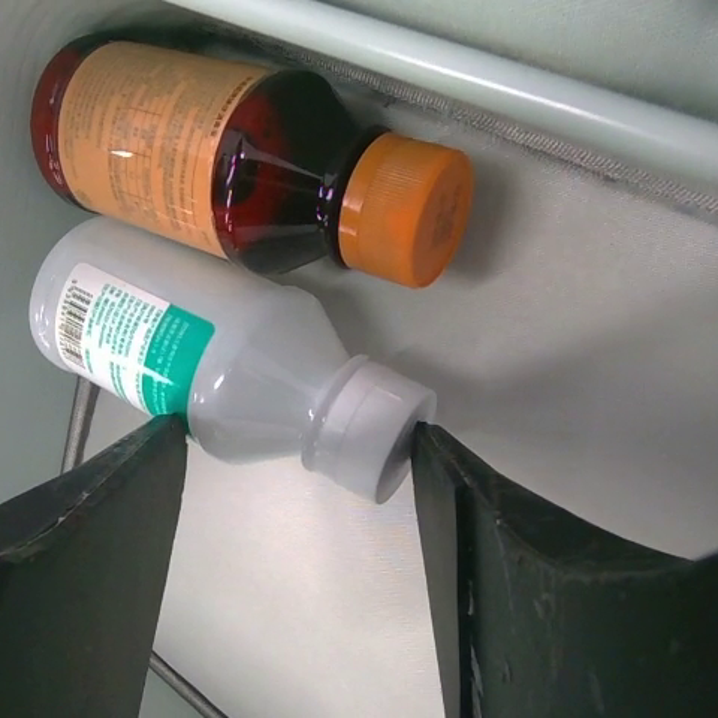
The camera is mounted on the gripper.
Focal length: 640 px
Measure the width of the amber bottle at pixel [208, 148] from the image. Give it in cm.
about 3.8cm

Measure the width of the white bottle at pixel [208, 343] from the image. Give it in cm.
about 3.8cm

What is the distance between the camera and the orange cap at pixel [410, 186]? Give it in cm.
about 11.6cm

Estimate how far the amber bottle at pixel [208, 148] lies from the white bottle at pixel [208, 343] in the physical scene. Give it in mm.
about 40mm

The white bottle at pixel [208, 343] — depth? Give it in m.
about 0.137m

